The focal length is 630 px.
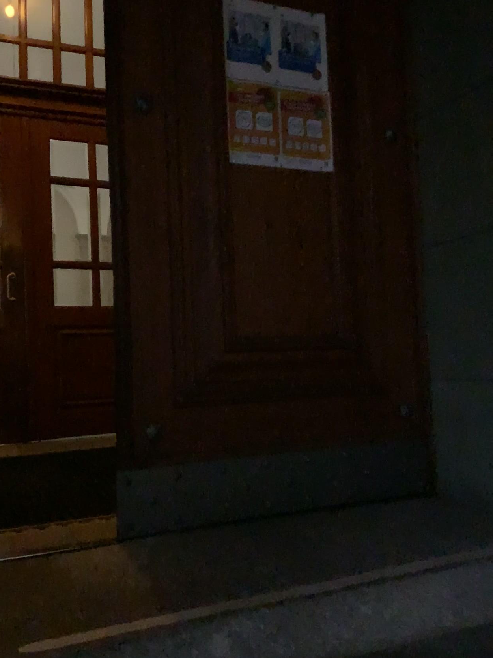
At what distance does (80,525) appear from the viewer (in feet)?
7.19

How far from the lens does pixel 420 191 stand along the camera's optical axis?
8.09ft

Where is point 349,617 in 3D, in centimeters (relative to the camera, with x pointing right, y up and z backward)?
(25, -69, -151)

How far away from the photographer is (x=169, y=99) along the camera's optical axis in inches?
83.4

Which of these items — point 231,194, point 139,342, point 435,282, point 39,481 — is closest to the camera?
point 139,342

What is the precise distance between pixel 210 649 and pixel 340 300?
51.8 inches

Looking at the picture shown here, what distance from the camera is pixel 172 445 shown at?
80.7 inches

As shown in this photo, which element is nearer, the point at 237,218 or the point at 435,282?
the point at 237,218

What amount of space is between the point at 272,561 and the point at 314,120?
1.55 meters

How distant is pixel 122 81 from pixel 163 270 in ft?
2.07

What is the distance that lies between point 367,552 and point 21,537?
1.12m

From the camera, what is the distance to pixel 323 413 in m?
2.28

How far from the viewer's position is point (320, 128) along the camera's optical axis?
91.7 inches

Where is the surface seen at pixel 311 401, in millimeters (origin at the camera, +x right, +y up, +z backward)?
(232, -259, -2260)

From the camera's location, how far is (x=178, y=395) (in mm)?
2069

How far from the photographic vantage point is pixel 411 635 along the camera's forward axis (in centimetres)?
156

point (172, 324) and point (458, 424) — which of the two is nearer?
point (172, 324)

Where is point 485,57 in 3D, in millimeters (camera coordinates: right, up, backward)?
(809, 917, -2112)

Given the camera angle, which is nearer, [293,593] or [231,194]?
[293,593]

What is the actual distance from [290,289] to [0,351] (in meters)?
3.39

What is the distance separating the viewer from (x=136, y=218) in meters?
2.02

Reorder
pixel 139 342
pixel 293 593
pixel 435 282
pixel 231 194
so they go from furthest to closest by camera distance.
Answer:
pixel 435 282, pixel 231 194, pixel 139 342, pixel 293 593

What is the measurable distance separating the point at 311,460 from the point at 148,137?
124cm
